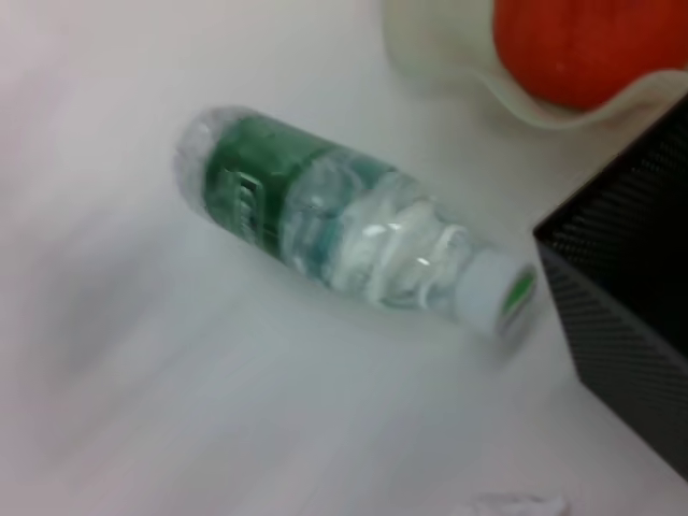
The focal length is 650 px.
What's the z-distance of the bottle near (334,225) from the camera?
Measured from the camera, the bottle near (334,225) is 10 inches away.
does the pen holder near (634,324) sit further than 8.9 inches away from the lens
Answer yes or no.
no
Depth ordering question: the point at (118,175) in front of the point at (592,323) relative to the camera? Answer yes or no.
no
How far is the point at (209,248) from me, looking through this camera?
The depth at the point at (209,248) is 14 inches.
Is the distance from the camera to the point at (268,65) smaller than the distance from the camera to the point at (487,281)? Answer yes or no.
no
Who's closer to the camera, the point at (434,347) or the point at (611,391)?
When the point at (434,347) and the point at (611,391) are compared by distance to the camera, the closer is the point at (611,391).
What distance separates the pen holder near (634,324) from the bottle near (334,225)?
The Euclidean distance from the pen holder near (634,324) to the bottle near (334,225) measures 5 inches.
What distance is there between the point at (209,248) and the point at (592,323)?
The distance from the point at (209,248) to the point at (592,323) is 9 inches.
